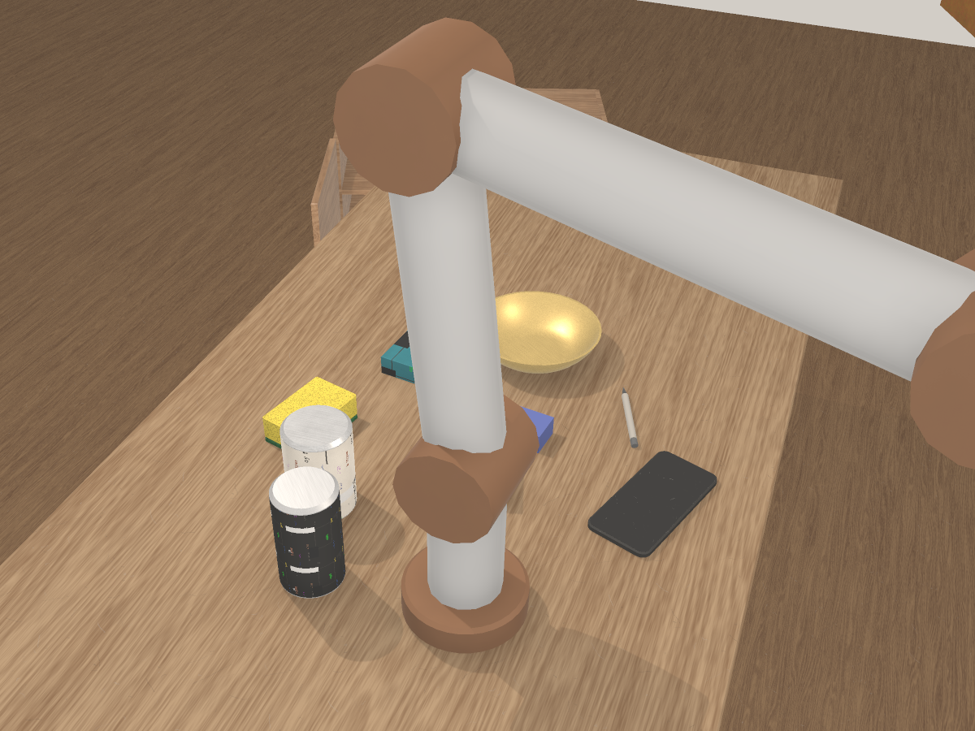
> Guess how far the pen at <629, 419> is from the lens. No need to be exact. Tell me briefly.
Close to 1.3 m.
> How far is pixel <610, 149> from the bowl at <544, 331>? No need to be exact. Tell me briefly.
Close to 0.8 m.
> the phone at <652, 503> vs the can at <308, 531>, which is further away
Tell me briefly.
The phone is farther.
> Depth comparison between the bowl at <544, 331> and pixel <610, 149>: which is farther? Tell me briefly.
The farther one is the bowl at <544, 331>.
> The phone at <652, 503> to the can at <308, 531>, how far? No need to be exact. Tell me briefly.
The distance is about 0.4 m.
